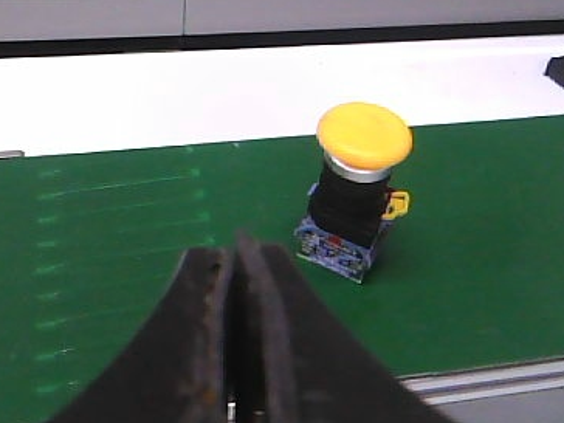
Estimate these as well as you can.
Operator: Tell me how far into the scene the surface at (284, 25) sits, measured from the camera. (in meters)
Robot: 0.586 meters.
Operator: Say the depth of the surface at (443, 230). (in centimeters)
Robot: 37.4 centimeters.
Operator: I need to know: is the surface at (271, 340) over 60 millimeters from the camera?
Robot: Yep.
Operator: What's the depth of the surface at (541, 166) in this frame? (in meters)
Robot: 0.412 meters.
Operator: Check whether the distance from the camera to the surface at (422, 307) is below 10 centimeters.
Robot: Nope.
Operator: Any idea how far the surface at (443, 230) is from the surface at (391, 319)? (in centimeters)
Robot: 6.2 centimeters.
